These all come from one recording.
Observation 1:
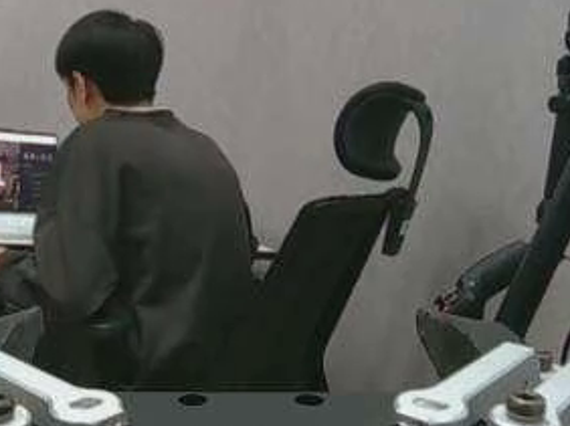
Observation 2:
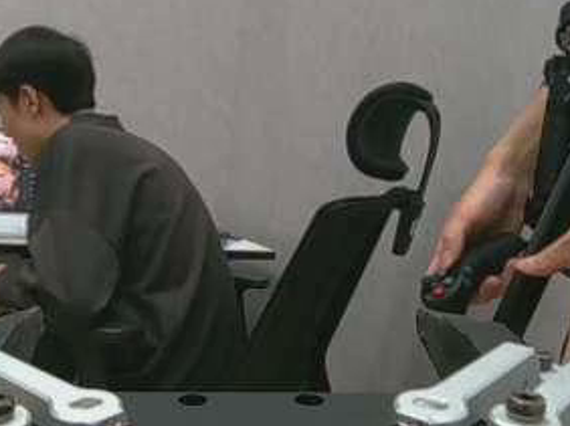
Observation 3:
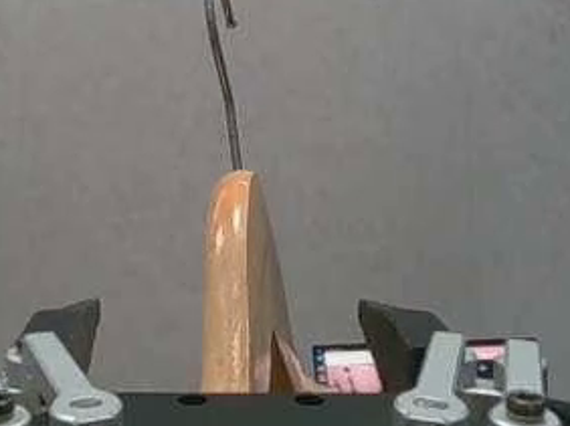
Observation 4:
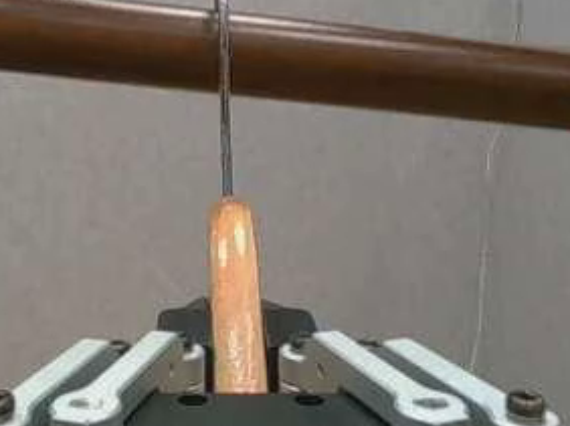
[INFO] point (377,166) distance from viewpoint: 1.03 metres
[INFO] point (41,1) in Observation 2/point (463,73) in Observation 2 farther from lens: Point (41,1) in Observation 2
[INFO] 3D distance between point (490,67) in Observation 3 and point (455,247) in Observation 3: 0.33 metres
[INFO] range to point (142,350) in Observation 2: 1.27 metres
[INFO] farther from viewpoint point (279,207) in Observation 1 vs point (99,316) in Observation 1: Point (279,207) in Observation 1
